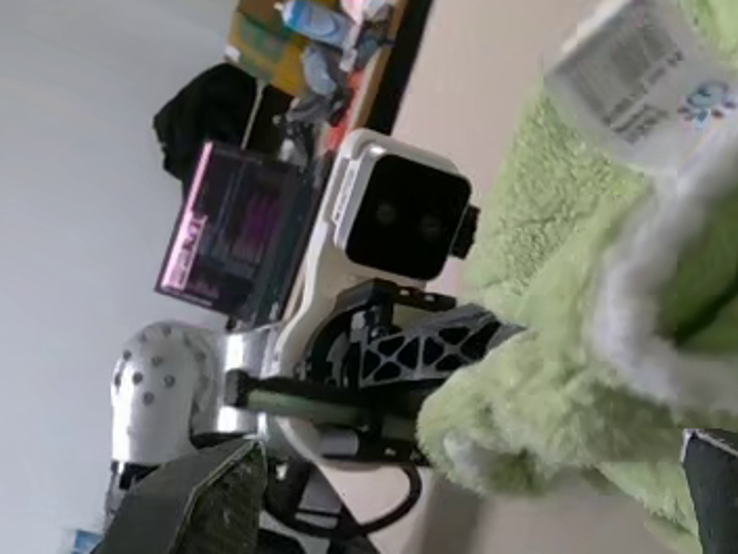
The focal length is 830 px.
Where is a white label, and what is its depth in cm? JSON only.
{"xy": [644, 59], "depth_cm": 17.0}
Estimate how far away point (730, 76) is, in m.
0.160
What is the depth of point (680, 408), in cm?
12.9
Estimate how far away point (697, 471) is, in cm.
10.2
